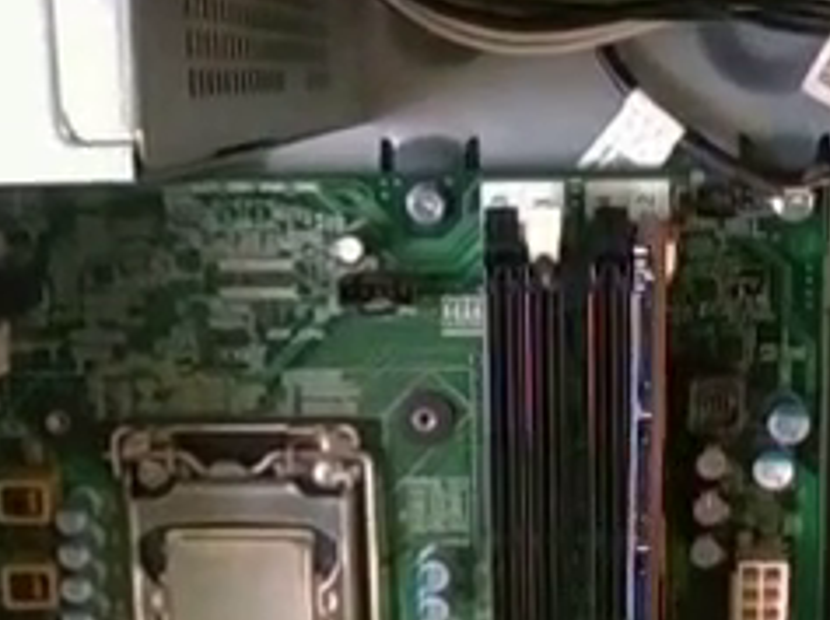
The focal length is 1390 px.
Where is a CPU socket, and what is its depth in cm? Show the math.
Position in the image: (253, 516)
Edge pixels: (136, 600), (383, 573)
Size in the image = √((383 − 136)² + (600 − 573)²) = 248 px
Physical size ≈ 5.1 cm
Distance = focal length × physical size ÷ size in the image = 1390 × 5.1 ÷ 248 = 28.6 cm
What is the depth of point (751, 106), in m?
0.280
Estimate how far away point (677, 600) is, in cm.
27.8
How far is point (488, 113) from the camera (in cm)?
27.9
